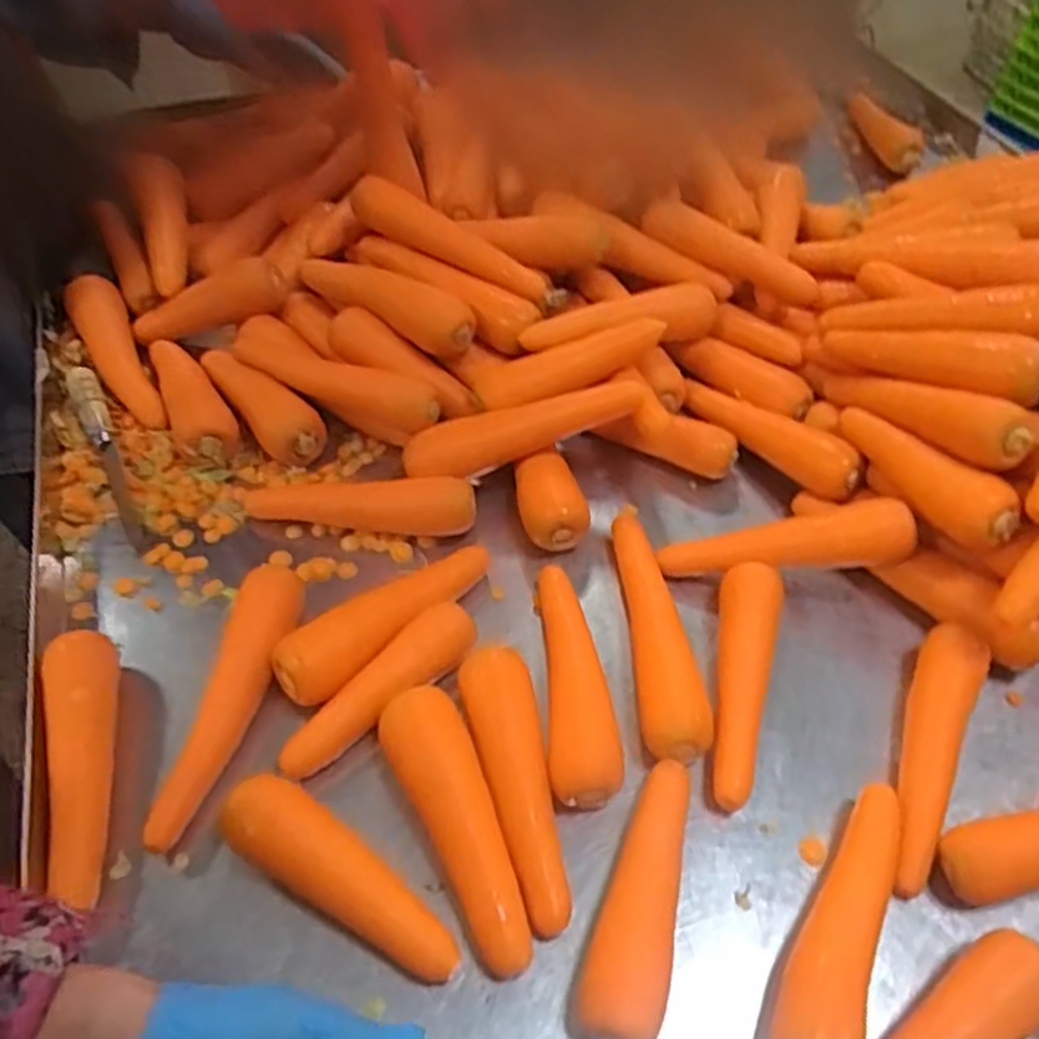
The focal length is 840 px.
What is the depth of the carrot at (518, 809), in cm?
53.1
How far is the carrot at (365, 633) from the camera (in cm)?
60.6
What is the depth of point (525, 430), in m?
0.668
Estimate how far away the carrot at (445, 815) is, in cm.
50.9
